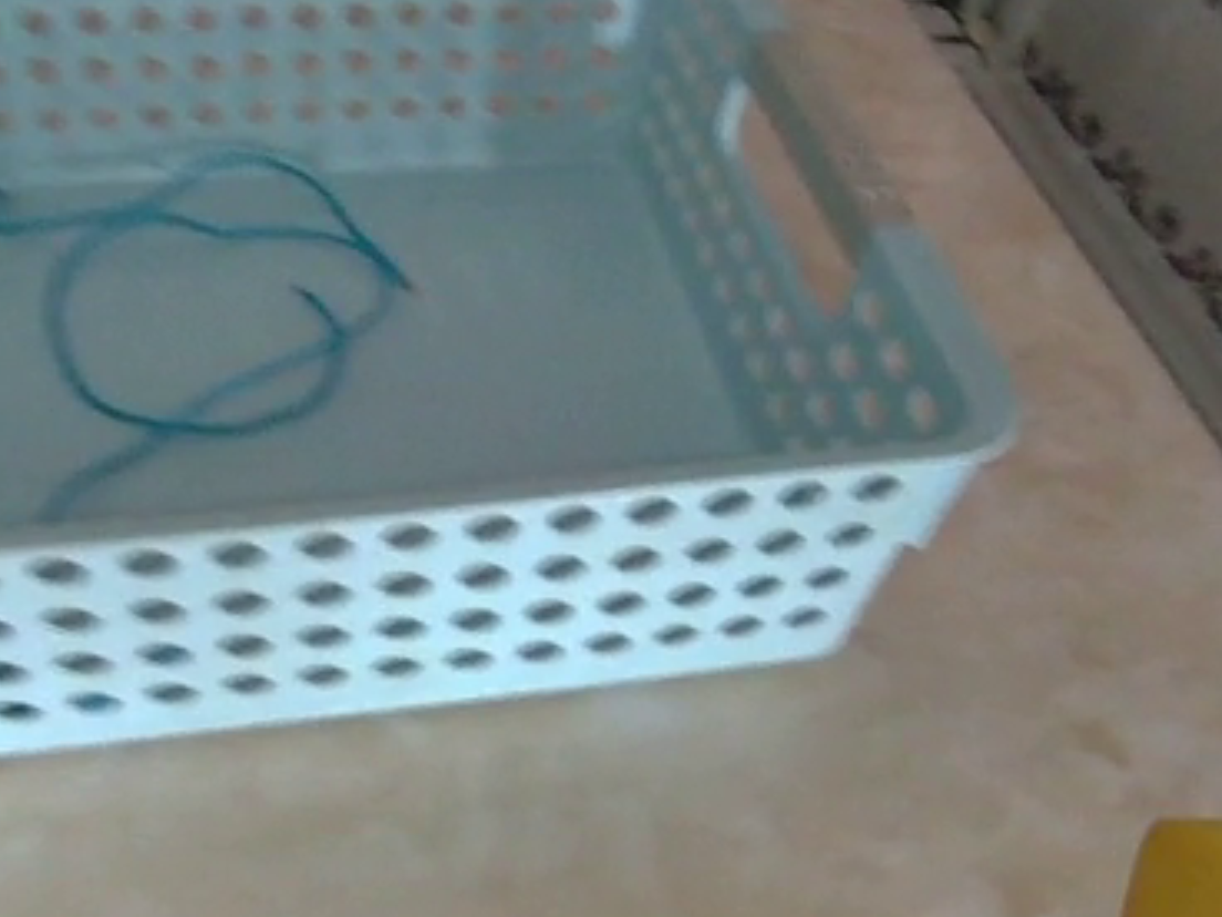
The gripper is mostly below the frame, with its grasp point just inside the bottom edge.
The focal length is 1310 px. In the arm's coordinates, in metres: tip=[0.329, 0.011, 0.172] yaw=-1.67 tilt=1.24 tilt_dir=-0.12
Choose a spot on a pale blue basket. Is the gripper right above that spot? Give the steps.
Pale blue basket: at (250, 586)
Spot straight below the gripper: below the picture
Gap right in the picture ≈ -0.034 m
Gap up in the picture ≈ 0.098 m
Picture right, in the arm's axes = (cos(yaw), sin(yaw)) = (cos(-1.67), sin(-1.67)) = (-0.099, -0.995)
Picture up, in the arm's axes = (-sin(yaw), cos(yaw)) = (0.995, -0.099)
Move = gap right * picture right + gap up * picture up = -0.034 * (-0.099, -0.995) + 0.098 * (0.995, -0.099) = (0.101, 0.024) m
New position = tip + move = (0.329, 0.011) + (0.101, 0.024) = (0.430, 0.035) m
Length of the move = sqrt(0.101^2 + 0.024^2) = 0.104 m
Lined up (within 0.02 m)? 0.104 >= 0.02, so no
